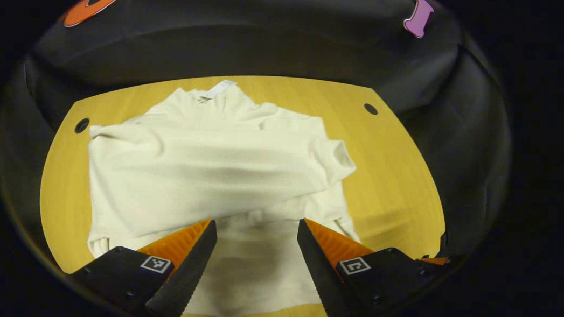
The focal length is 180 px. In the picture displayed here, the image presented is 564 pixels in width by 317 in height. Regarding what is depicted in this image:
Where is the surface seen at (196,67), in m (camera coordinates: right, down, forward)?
(-0.179, -0.225, 0.289)

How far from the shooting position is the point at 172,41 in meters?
0.220

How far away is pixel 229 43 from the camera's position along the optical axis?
247 millimetres

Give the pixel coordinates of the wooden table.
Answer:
(393, 183)

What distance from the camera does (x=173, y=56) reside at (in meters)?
0.253

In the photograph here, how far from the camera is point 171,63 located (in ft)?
0.886

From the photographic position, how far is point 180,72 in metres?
0.295

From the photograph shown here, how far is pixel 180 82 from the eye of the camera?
313 mm

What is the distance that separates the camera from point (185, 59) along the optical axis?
266mm

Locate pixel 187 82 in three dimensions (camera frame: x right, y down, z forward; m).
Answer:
(-0.214, -0.202, 0.317)

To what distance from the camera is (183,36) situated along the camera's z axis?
21.3 cm
